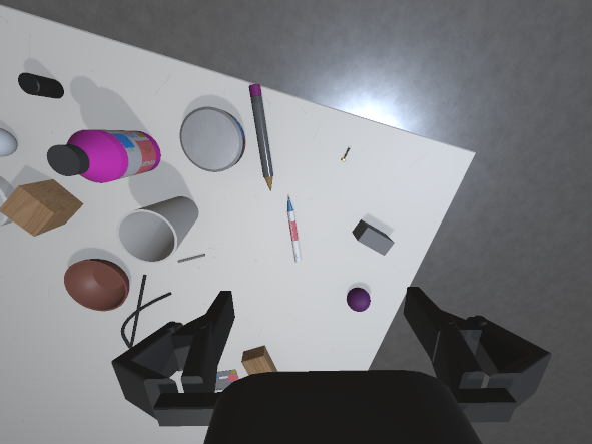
### the bottle near (105, 154) further from lens than the can near (212, 139)
Nope

### the ball near (358, 299) further from lens than the cup near (153, 232)
Yep

### the block near (372, 238) further from lens than pixel (479, 45)
Nope

### pixel (589, 108) further from lens than the marker near (293, 232)
Yep

### pixel (332, 179) further from lens than pixel (399, 298)
Nope

### Please tell me the depth of pixel (126, 315) as seen from the camera. [centimetres]
46.5 cm

### depth of pixel (376, 304)
[centimetres]
47.5 cm

### Estimate depth: pixel (108, 63). [centimetres]
33.0 cm

